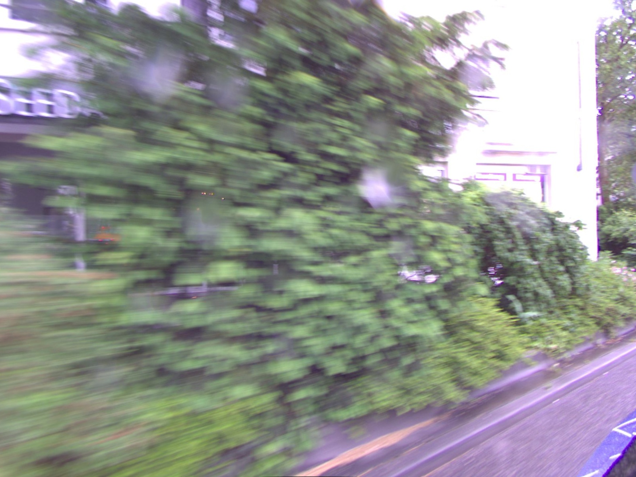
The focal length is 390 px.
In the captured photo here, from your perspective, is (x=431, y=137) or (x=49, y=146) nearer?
(x=49, y=146)

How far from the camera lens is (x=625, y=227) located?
12.9 m

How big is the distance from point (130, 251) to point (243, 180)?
2.35 ft

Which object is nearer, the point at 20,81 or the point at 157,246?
the point at 157,246

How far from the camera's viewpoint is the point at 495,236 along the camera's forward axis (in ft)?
16.2

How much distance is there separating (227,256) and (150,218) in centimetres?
45

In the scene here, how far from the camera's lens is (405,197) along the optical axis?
2.94 m

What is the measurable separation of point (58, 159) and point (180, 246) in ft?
2.78

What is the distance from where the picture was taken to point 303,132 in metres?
2.46

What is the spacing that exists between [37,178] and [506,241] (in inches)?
186

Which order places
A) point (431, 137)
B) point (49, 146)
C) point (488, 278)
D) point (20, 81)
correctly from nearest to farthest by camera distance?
1. point (49, 146)
2. point (20, 81)
3. point (431, 137)
4. point (488, 278)

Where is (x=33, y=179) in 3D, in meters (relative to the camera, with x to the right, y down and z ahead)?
(-1.66, -0.33, 2.26)

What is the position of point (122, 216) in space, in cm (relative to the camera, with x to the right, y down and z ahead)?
(-104, -11, 208)

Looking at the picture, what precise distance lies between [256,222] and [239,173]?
32 cm

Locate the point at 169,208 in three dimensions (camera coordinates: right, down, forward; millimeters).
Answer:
(-852, -164, 2237)

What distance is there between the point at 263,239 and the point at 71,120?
1.77 m

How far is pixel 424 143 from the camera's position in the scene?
10.8 ft

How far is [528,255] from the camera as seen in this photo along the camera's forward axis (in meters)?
5.51

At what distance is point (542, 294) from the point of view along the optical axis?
481cm

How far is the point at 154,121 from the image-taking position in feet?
6.93

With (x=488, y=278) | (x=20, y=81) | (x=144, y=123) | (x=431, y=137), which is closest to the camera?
(x=144, y=123)

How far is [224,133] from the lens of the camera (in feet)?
7.13

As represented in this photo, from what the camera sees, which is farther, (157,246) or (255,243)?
(255,243)
